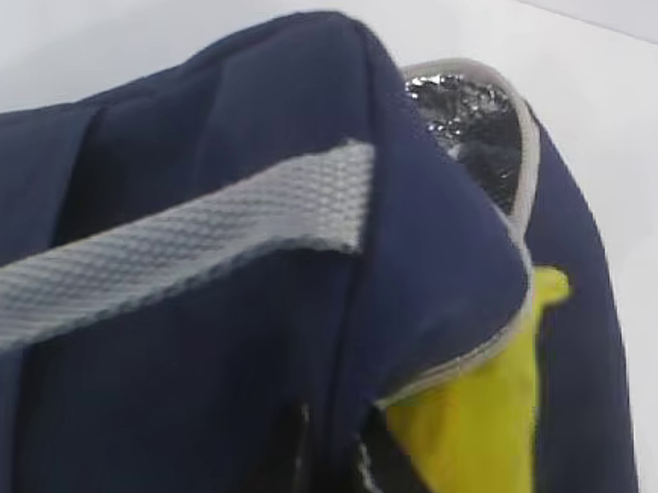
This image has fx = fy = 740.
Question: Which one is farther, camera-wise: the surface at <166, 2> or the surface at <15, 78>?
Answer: the surface at <166, 2>

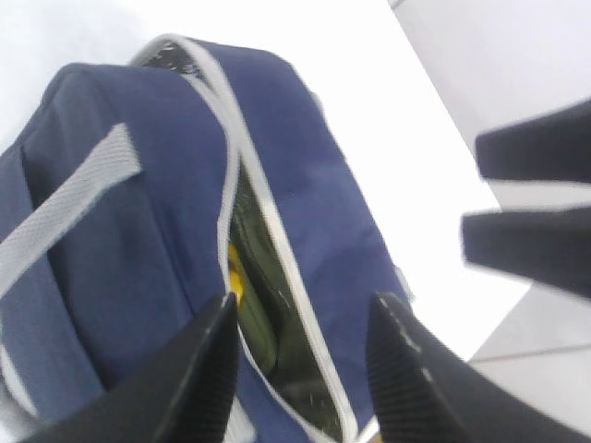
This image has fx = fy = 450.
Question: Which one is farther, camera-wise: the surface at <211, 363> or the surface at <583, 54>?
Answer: the surface at <583, 54>

